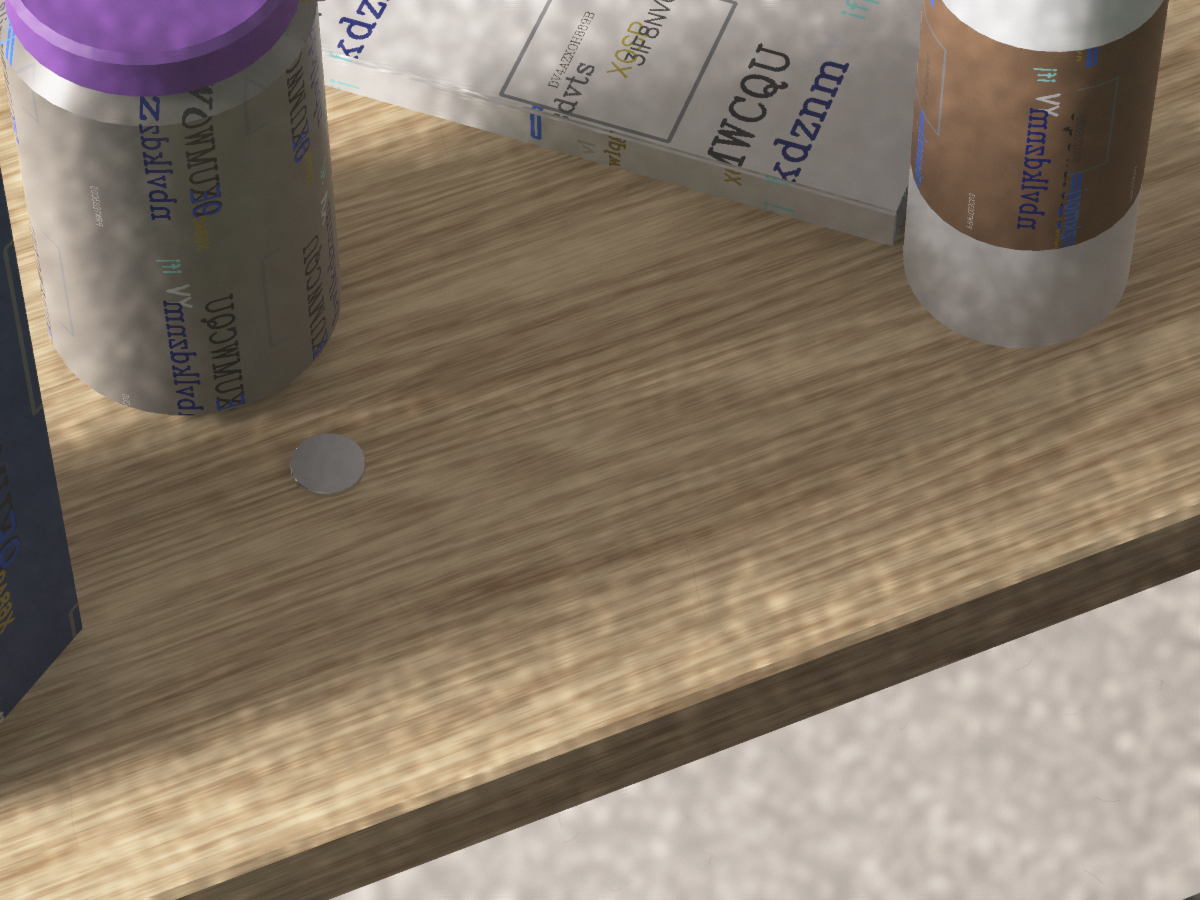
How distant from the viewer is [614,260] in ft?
3.79

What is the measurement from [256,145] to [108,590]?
125mm

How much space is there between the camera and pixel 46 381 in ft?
3.72

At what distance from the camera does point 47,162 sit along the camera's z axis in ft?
3.46

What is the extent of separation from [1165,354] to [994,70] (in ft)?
0.38

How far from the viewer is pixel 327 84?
3.915ft

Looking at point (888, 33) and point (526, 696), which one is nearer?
point (526, 696)

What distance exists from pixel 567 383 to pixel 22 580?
0.539 feet

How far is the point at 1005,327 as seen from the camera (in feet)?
3.71

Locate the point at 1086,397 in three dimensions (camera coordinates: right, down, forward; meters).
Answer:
(0.126, -0.014, 1.128)

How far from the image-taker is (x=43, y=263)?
3.611ft

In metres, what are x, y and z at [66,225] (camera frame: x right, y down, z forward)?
(-0.131, -0.055, 1.071)

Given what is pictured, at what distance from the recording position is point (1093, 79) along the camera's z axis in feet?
3.46

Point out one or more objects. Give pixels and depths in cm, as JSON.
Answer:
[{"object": "coin", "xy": [327, 465], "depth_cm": 111.3}]

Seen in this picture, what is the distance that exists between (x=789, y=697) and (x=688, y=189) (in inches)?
6.15

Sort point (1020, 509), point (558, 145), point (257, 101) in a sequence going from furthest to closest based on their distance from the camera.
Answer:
point (558, 145), point (1020, 509), point (257, 101)

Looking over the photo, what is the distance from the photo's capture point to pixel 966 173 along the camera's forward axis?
1091 mm

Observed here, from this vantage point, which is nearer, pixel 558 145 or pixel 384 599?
pixel 384 599
